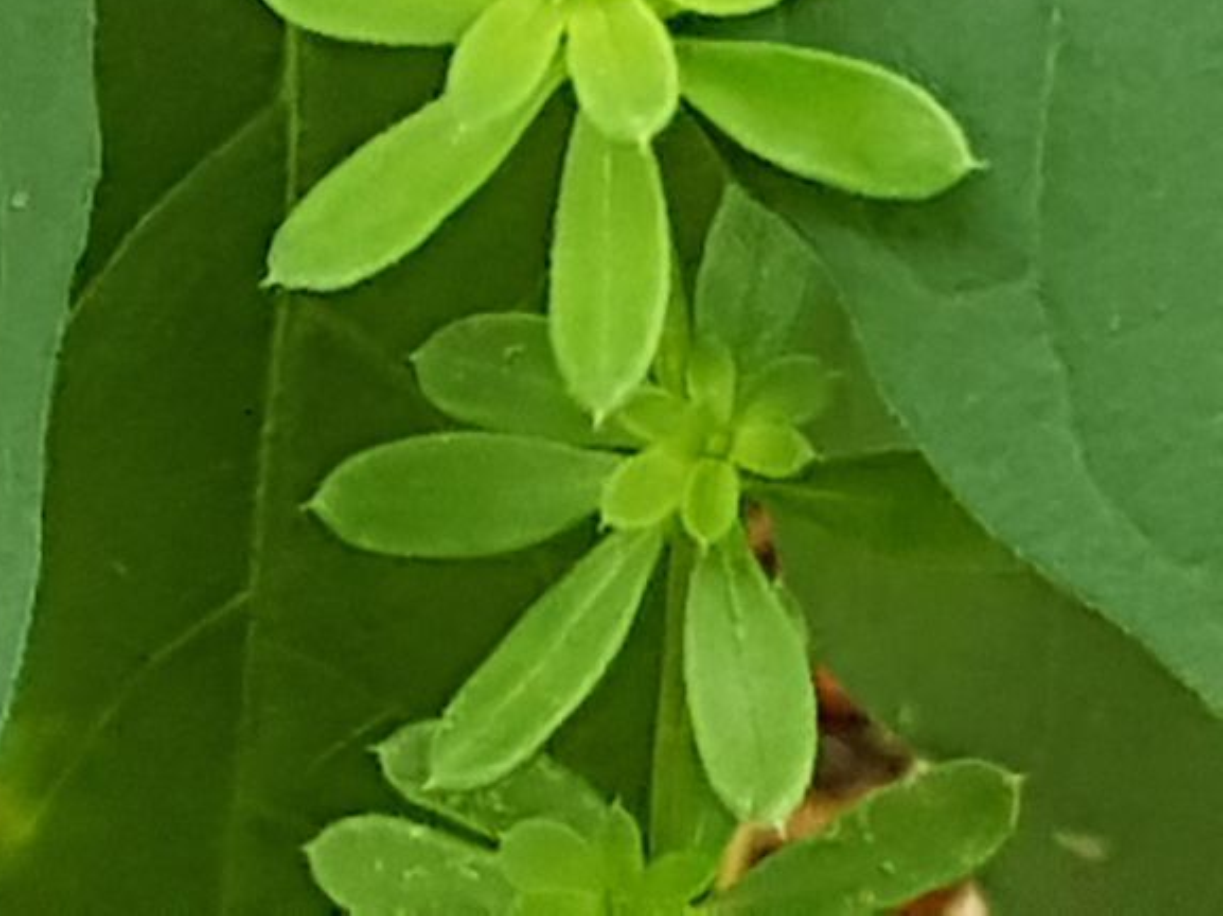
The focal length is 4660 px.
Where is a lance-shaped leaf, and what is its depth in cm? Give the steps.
Position in the image: (887, 847)
Edges: (719, 914), (1018, 791)
Size in pixels = √((1018 − 719)² + (914 − 791)²) = 323 px
Physical size ≈ 1.6 cm
Distance from the camera = focal length × physical size / size in pixels = 4660 × 1.6 / 323 = 23.1 cm
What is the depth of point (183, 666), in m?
0.258
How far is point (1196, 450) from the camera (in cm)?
20.1
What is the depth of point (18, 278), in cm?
20.4
